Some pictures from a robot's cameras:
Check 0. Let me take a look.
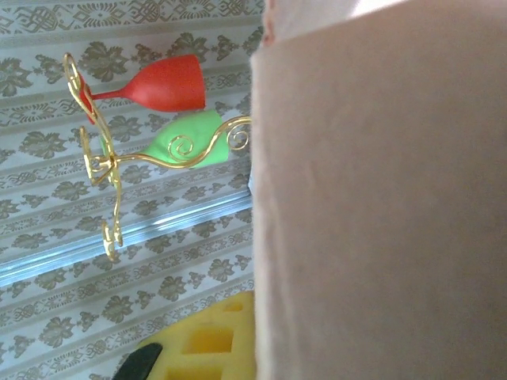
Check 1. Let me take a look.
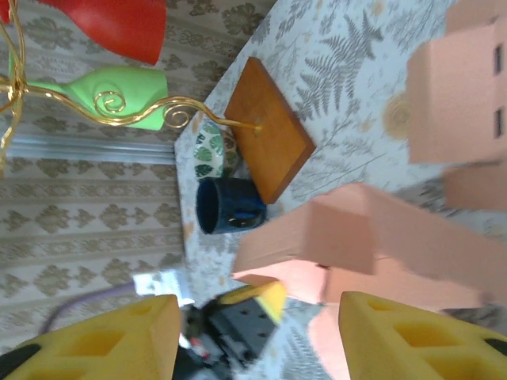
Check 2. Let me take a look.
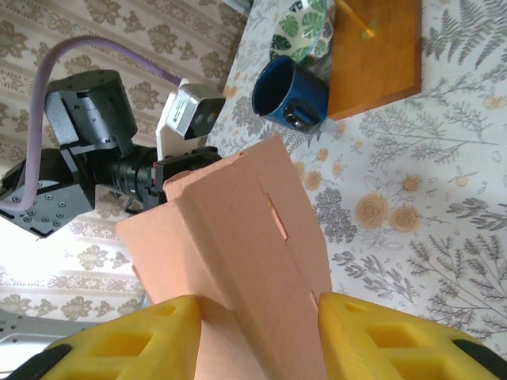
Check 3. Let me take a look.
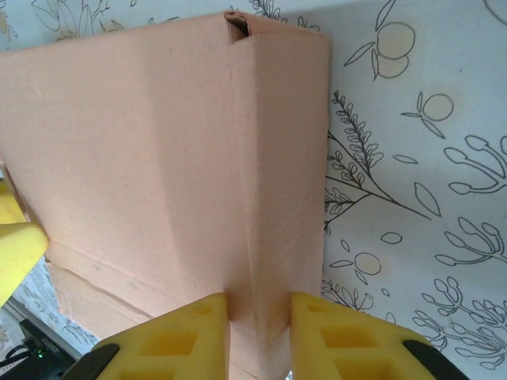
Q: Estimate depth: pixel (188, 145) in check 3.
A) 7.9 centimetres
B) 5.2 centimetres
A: A
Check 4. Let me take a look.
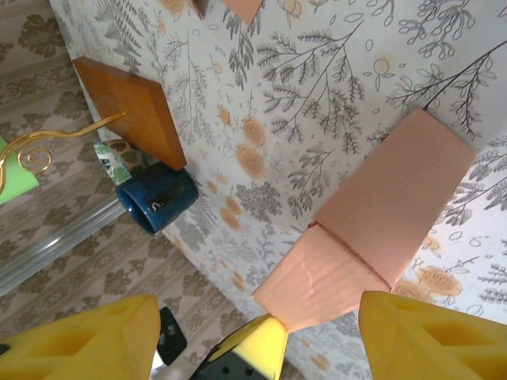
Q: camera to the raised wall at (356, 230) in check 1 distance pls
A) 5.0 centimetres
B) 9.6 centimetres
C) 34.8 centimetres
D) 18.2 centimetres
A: D
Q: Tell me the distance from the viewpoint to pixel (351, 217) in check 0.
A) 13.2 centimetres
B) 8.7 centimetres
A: B
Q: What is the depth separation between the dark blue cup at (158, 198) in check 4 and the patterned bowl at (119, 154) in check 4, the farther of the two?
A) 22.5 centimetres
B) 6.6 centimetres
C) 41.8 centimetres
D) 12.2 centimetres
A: B
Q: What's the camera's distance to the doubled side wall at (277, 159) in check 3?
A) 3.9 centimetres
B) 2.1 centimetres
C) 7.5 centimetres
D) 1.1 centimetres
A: C
